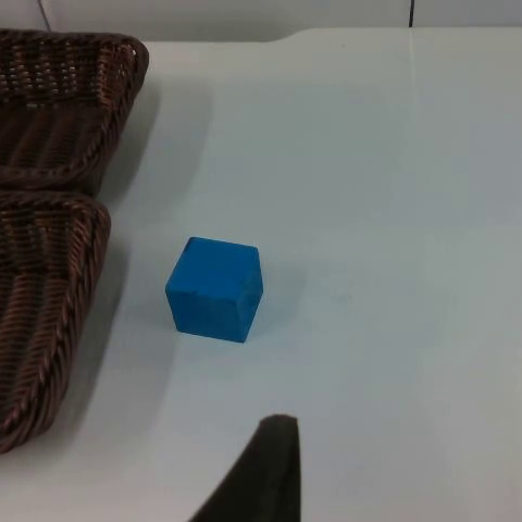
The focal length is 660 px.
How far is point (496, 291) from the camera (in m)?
0.49
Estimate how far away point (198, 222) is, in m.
0.54
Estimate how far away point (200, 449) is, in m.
0.42
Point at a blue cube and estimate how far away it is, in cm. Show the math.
Location: (214, 288)
Opposite edges: (206, 335), (222, 242)
Apparent size = sqrt((222 - 206)^2 + (335 - 242)^2) = 94 px
True size ≈ 6.7 cm
Depth = focal length * true size / apparent size = 660 * 6.7 / 94 = 47.0 cm
